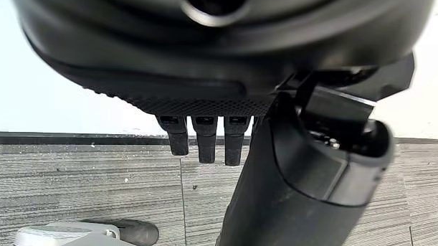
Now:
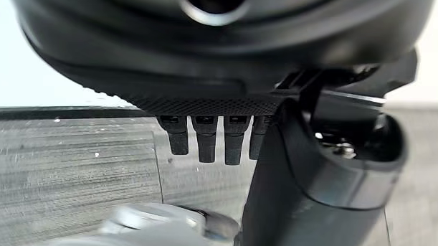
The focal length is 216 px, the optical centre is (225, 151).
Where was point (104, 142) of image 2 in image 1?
[134, 168]
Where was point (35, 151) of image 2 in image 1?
[69, 175]
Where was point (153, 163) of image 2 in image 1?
[178, 189]
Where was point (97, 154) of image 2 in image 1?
[126, 179]
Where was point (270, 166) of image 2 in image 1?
on the gripper
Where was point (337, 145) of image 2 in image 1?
on the gripper
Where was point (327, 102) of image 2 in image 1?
on the gripper
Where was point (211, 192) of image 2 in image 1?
hidden
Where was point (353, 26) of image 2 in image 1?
on the gripper
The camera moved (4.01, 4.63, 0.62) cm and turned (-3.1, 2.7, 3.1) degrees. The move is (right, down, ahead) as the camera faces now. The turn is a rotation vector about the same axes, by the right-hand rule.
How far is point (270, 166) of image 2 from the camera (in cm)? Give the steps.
Same point in image 1: it moves with the camera, so can't triangulate
Estimated depth: about 6.6 cm
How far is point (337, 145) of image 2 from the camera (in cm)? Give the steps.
Same point in image 1: it moves with the camera, so can't triangulate
Estimated depth: about 6.1 cm
